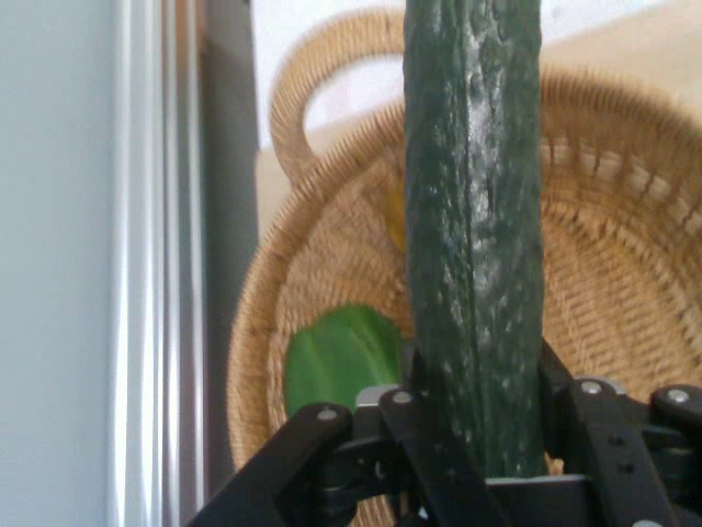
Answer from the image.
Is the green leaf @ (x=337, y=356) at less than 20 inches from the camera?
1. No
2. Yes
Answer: 2
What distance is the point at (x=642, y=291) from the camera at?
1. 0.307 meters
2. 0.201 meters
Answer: 1
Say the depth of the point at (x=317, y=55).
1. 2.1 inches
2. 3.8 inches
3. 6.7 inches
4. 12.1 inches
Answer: 4
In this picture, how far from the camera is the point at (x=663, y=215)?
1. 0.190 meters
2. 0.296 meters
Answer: 2
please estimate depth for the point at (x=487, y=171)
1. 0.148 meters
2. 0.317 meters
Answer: 1
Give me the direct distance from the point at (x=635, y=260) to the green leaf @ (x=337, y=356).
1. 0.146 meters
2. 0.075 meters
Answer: 1
